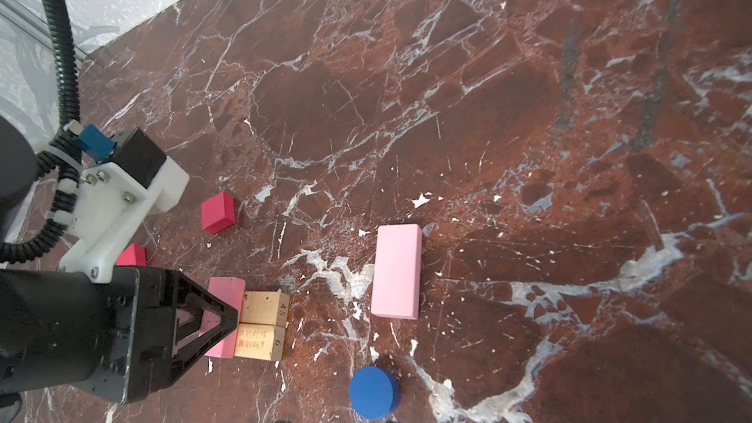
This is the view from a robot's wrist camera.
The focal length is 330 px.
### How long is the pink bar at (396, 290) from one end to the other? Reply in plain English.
It's 2.4 inches long.

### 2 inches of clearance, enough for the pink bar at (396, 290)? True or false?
true

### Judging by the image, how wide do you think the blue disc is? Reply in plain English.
About 1.3 inches across.

